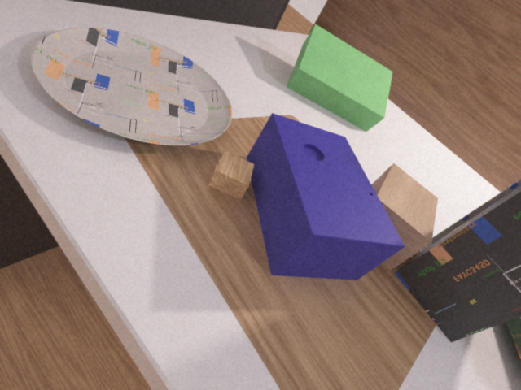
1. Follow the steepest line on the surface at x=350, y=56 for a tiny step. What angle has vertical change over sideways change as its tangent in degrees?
23
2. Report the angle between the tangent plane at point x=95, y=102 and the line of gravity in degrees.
90
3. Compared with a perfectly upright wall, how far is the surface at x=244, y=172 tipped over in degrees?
90
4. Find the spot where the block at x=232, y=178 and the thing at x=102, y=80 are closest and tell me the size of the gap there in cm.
2
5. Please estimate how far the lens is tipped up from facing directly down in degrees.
50
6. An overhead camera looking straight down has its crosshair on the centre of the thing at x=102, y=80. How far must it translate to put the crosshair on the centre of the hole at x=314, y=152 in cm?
18
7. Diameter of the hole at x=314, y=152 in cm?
2
